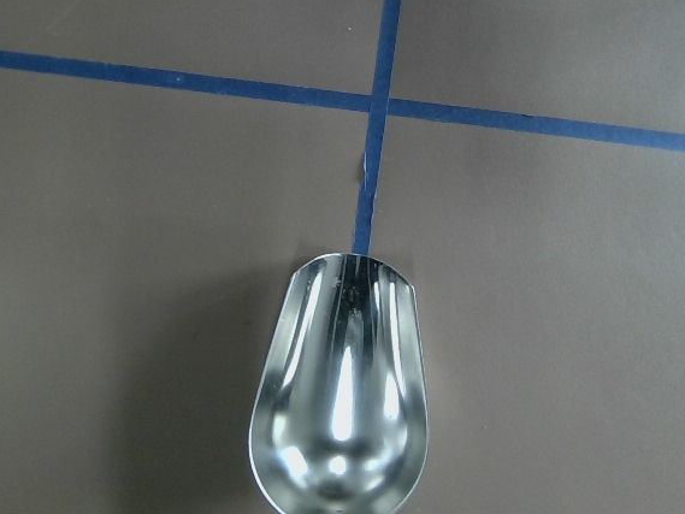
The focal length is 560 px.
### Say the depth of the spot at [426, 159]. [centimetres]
32.9

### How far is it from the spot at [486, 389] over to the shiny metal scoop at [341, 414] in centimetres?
9.3

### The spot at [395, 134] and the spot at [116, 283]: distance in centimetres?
19.0

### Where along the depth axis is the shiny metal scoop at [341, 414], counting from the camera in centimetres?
31.6

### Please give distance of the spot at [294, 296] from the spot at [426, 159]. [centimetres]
11.3

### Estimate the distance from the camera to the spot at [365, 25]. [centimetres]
32.2

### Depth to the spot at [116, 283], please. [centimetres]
33.7

